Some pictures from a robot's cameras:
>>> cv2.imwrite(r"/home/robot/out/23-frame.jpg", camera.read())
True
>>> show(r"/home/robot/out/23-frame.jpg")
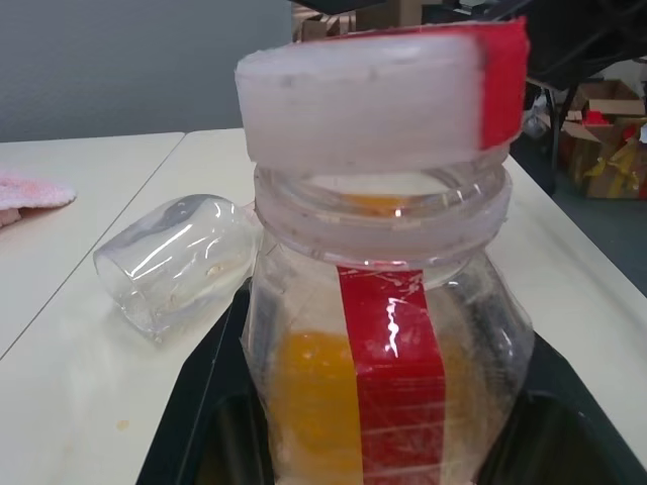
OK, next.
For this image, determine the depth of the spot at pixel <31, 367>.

around 22.2 centimeters

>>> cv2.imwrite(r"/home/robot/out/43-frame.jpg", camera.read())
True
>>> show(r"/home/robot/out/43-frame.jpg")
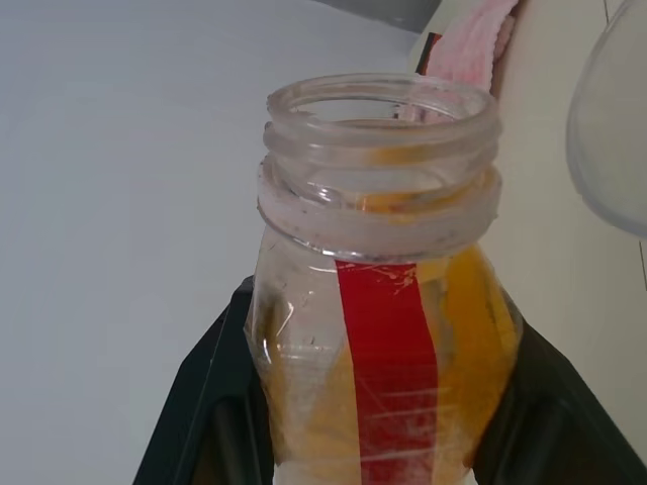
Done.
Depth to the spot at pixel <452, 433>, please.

around 6.3 centimeters

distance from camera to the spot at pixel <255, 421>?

around 6.3 centimeters

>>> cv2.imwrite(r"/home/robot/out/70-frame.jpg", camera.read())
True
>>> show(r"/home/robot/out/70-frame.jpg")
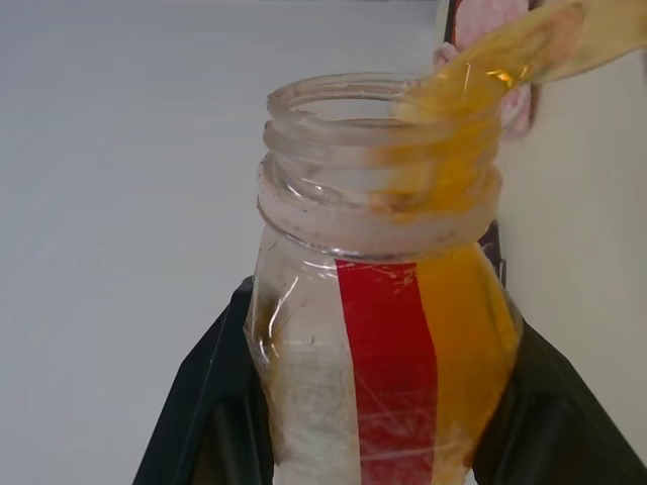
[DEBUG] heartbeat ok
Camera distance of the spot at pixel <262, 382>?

around 6.5 centimeters

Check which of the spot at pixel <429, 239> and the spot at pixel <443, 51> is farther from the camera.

the spot at pixel <443, 51>

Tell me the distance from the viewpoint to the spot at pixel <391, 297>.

around 6.2 centimeters

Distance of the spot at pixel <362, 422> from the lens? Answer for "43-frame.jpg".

around 6.1 centimeters

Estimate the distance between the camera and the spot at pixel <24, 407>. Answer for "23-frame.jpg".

around 20.1 centimeters

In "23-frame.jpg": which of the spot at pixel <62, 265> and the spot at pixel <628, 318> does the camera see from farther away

the spot at pixel <62, 265>

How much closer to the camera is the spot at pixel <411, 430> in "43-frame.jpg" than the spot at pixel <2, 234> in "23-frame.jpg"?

28.5 centimeters

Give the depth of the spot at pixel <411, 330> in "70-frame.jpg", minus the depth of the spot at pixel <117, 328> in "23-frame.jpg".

-18.2 centimeters

